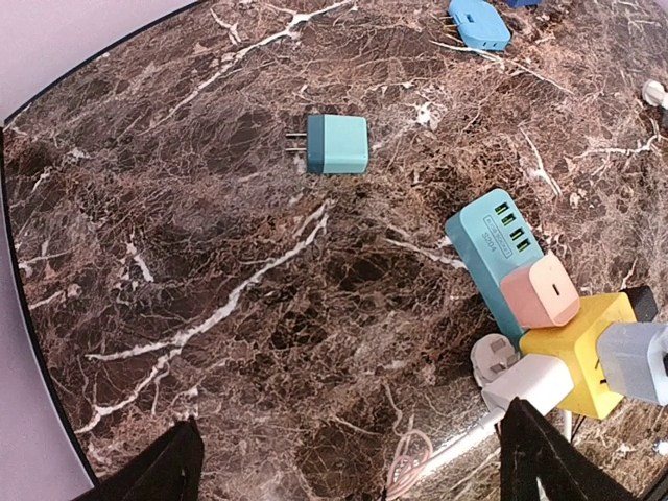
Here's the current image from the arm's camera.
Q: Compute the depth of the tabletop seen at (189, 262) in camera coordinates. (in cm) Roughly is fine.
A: 26 centimetres
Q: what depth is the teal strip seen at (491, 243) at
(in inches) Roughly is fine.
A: 9 inches
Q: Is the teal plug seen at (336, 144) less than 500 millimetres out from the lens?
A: yep
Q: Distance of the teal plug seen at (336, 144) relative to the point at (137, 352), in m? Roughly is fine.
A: 0.22 metres
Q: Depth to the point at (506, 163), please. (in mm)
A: 279 millimetres
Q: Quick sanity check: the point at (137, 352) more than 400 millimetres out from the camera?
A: nope
